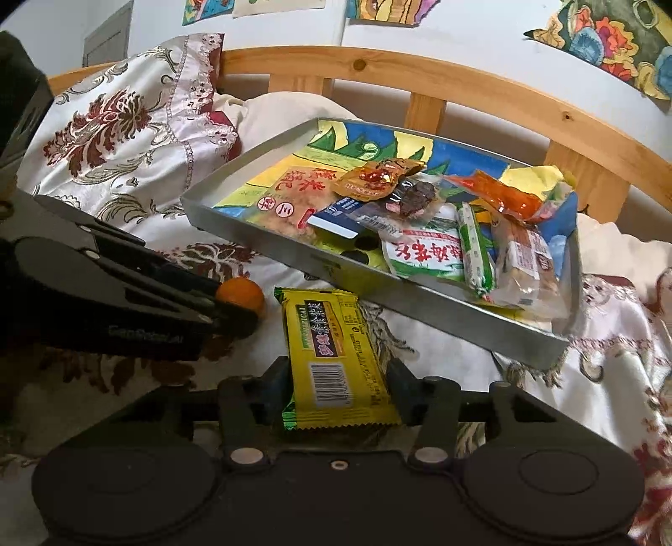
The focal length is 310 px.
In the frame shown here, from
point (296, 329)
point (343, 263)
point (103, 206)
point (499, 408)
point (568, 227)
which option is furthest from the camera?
point (103, 206)

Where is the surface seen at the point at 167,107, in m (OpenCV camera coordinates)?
(-0.277, -0.293, 0.386)

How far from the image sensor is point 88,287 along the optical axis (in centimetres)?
7.8

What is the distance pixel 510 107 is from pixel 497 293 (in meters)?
0.267

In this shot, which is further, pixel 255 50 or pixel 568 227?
pixel 255 50

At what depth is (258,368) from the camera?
175mm

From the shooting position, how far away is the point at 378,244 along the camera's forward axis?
260 millimetres

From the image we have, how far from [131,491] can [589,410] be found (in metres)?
0.219

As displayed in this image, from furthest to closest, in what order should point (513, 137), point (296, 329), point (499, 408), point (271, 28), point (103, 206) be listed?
point (271, 28), point (513, 137), point (103, 206), point (296, 329), point (499, 408)

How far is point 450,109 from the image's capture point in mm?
340

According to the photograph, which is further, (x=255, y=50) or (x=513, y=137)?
(x=255, y=50)

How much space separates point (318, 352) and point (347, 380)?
0.021 m

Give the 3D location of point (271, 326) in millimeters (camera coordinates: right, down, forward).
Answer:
(-45, 24, 200)

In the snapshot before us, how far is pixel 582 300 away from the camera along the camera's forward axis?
161mm

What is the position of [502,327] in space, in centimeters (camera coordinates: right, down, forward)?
(9.5, 2.2, 16.5)

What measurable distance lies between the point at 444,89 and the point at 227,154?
0.294 meters

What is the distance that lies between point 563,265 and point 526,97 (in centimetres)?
22.0

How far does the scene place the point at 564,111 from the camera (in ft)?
0.819

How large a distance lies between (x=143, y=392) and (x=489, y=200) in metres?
0.291

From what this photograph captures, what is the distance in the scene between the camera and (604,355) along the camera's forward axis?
16.2 centimetres

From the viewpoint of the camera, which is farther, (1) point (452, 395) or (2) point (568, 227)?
(2) point (568, 227)

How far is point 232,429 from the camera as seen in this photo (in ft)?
0.214

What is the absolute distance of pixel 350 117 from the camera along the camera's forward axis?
41.0 cm
